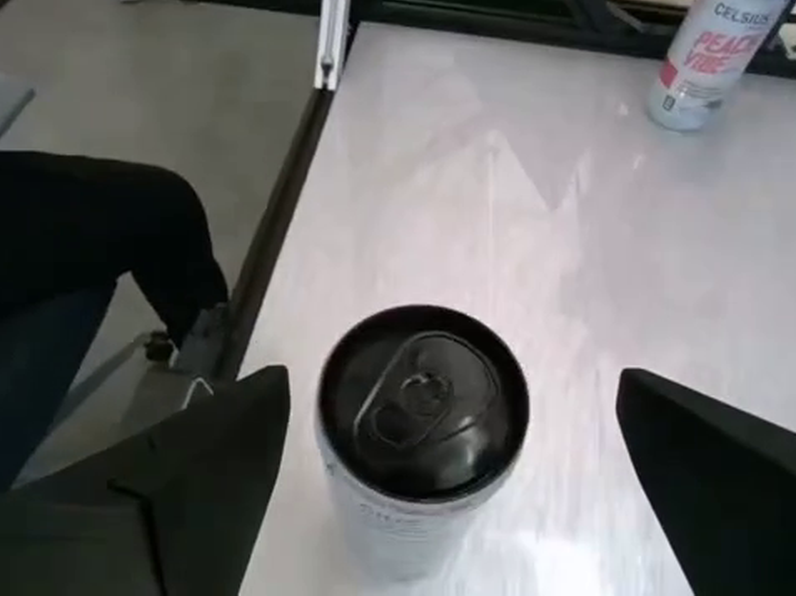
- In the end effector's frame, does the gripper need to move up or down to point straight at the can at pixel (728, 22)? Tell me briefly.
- It's up.
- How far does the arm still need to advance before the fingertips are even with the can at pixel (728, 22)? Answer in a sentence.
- Counting only the direction the gripper points, the can at pixel (728, 22) is ahead of the jaw tips by 13.3 in.
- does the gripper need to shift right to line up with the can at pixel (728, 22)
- yes
